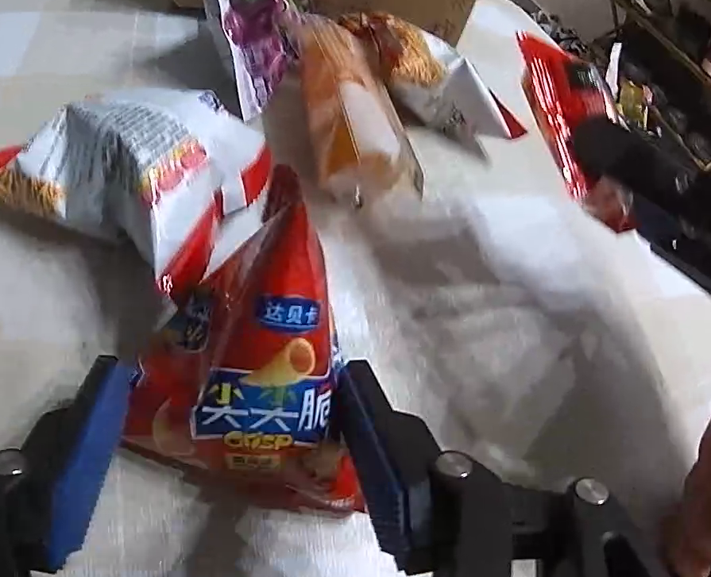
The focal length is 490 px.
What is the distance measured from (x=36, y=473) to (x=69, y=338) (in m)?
0.10

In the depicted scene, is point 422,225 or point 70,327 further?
point 422,225

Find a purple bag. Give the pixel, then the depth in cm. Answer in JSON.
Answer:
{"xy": [256, 14], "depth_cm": 22.8}

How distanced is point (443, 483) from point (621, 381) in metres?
0.22

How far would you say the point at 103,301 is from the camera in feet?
0.54

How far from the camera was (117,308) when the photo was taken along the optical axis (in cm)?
16.6

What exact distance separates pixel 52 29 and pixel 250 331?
0.29 metres

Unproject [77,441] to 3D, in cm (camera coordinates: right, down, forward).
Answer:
(-5.0, 3.0, 7.7)

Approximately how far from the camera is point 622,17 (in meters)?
1.80

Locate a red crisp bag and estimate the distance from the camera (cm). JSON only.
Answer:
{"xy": [256, 348], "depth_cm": 11.4}

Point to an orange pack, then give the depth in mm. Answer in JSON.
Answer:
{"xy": [350, 117], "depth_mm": 207}

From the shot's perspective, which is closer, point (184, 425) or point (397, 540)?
point (397, 540)

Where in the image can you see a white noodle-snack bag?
(121,159)

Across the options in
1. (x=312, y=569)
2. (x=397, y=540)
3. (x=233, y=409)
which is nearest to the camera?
(x=397, y=540)

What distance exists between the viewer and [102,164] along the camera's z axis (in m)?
0.14

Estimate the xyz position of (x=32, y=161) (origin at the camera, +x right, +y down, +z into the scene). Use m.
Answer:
(-0.113, -0.045, 0.141)

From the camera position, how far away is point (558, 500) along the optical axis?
0.275 feet

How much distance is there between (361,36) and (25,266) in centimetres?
22.0

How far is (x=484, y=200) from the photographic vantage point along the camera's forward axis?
287 mm

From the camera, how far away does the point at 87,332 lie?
0.16 meters

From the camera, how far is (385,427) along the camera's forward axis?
0.323ft
